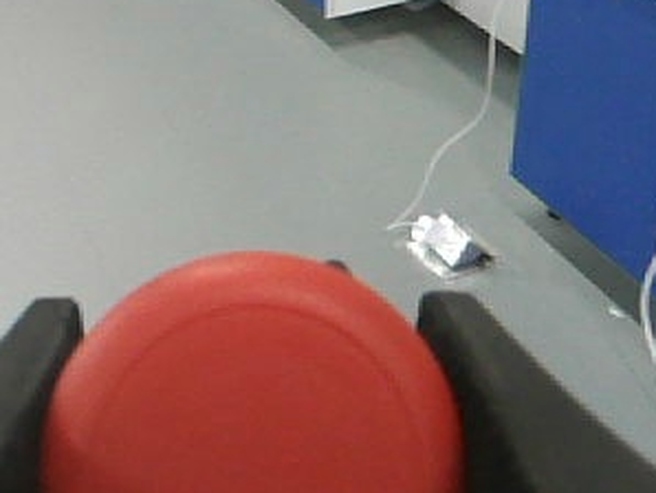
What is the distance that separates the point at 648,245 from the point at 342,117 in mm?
711

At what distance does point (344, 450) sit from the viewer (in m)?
0.100

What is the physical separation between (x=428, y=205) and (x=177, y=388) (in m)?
1.768

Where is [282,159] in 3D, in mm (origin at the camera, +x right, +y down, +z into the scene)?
(-81, -156, 1964)

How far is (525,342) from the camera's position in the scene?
159.9 cm

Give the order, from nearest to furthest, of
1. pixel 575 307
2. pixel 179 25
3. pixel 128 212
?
pixel 575 307
pixel 128 212
pixel 179 25

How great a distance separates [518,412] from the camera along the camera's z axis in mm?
95

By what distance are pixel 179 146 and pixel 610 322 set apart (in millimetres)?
820

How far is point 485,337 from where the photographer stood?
0.353 ft

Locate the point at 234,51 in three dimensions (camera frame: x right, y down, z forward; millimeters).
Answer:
(-199, -416, 2299)

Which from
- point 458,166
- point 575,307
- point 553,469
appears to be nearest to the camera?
point 553,469

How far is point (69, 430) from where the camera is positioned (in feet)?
0.325

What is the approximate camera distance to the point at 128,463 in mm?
99

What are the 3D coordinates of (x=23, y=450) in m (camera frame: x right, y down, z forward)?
(-0.025, 0.017, 0.091)

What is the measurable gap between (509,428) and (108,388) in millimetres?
35

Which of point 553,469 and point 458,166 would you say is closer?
point 553,469

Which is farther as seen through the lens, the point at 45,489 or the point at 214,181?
the point at 214,181

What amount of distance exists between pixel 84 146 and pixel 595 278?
3.042ft

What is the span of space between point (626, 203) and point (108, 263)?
2.566ft

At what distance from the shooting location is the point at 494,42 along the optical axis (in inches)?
91.43

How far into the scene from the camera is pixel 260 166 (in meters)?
1.950

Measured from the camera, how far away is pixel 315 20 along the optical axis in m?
2.410

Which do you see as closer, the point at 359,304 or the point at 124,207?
the point at 359,304
